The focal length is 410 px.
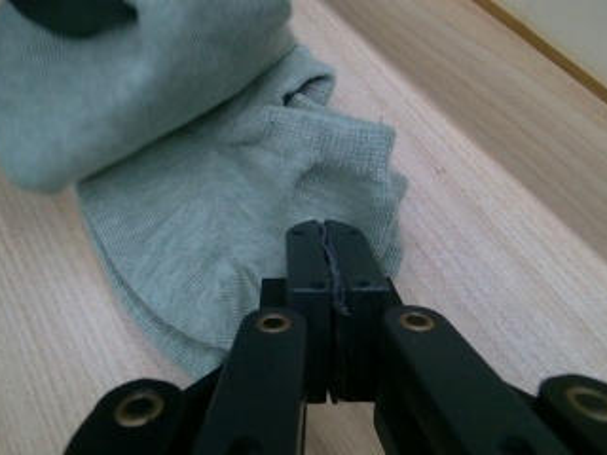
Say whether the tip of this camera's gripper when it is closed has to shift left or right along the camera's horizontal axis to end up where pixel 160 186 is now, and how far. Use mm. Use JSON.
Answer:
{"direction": "left", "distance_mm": 41}

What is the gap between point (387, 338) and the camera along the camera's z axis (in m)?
0.064

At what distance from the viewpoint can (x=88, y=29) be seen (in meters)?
0.078

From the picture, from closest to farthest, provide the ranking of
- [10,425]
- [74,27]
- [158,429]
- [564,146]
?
[158,429], [74,27], [10,425], [564,146]

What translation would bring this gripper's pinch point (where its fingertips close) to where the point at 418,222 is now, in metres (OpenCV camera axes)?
(0.029, -0.008, 0.009)

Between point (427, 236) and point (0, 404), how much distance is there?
0.405ft

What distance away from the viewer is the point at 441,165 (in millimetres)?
128

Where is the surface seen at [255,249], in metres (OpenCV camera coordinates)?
(-0.011, 0.005, 0.097)

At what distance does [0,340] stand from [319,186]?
0.318 feet

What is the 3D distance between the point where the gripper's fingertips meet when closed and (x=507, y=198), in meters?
0.059

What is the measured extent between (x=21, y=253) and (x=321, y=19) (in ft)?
0.418

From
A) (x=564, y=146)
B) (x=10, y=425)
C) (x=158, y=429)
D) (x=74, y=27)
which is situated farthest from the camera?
(x=564, y=146)

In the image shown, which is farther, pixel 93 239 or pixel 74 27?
pixel 93 239

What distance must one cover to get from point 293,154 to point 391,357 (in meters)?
0.051

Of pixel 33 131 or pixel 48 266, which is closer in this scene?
pixel 33 131

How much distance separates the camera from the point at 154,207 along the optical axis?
0.103 metres

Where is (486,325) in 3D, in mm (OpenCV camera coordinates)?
(48, 26, 110)

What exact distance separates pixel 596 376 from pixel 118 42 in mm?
138

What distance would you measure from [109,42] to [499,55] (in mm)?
125

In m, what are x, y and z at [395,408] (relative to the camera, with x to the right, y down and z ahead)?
(0.014, 0.028, 0.064)

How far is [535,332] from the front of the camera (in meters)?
0.110

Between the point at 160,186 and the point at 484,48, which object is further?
the point at 484,48

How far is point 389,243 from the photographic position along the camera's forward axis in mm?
97

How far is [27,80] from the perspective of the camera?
90 millimetres

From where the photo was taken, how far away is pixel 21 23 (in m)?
0.087

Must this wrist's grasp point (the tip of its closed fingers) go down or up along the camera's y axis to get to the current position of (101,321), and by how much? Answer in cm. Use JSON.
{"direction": "down", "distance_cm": 1.9}

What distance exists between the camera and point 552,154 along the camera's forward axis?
0.129 m
